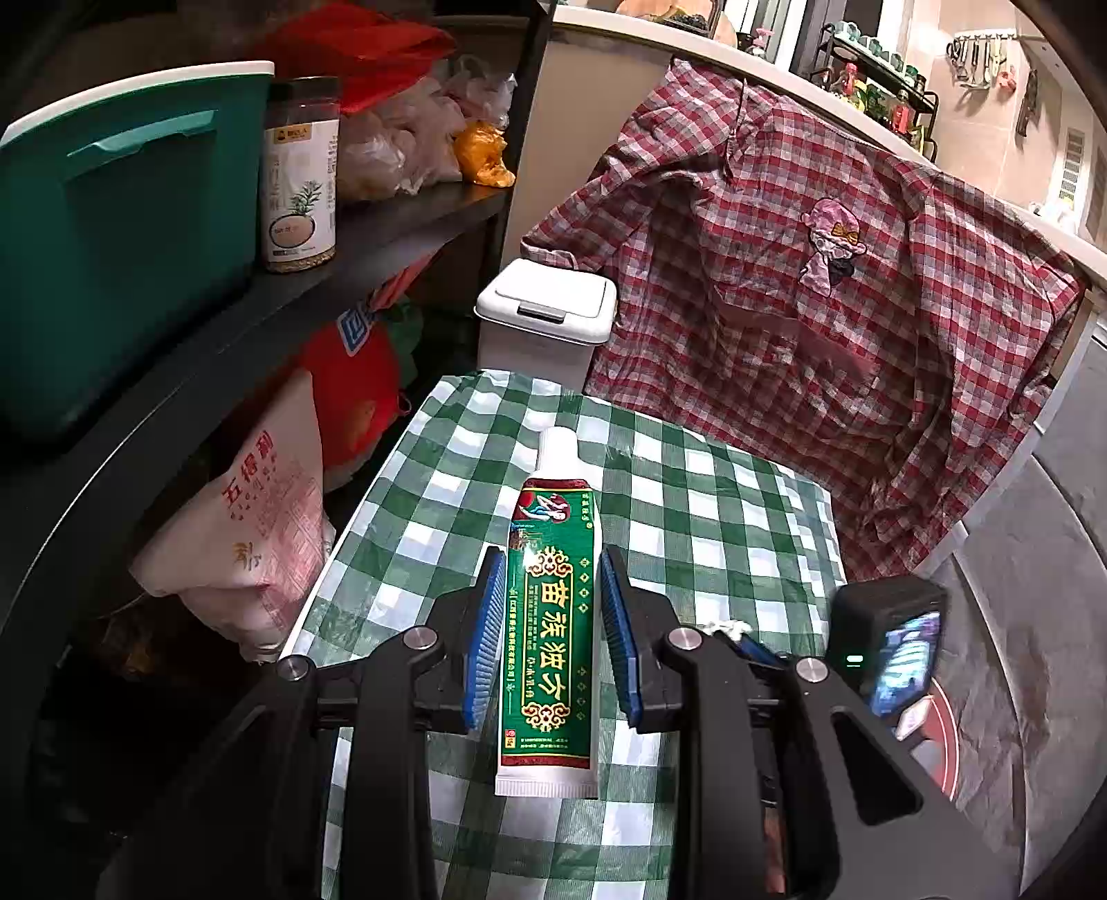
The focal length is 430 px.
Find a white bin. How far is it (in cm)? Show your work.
Position in the image: (547, 317)
Endpoints: (476, 306), (607, 337)
Size in pixels = sqrt((607 - 476)**2 + (337 - 306)**2) = 135 px
Physical size ~ 18.8 cm
Depth = focal length * physical size / size in pixels = 430 * 18.8 / 135 = 59.9 cm
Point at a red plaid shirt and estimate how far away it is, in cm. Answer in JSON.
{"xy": [831, 307], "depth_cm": 54.0}
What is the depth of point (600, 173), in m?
0.58
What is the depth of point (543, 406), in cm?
44.7
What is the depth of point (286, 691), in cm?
5.4
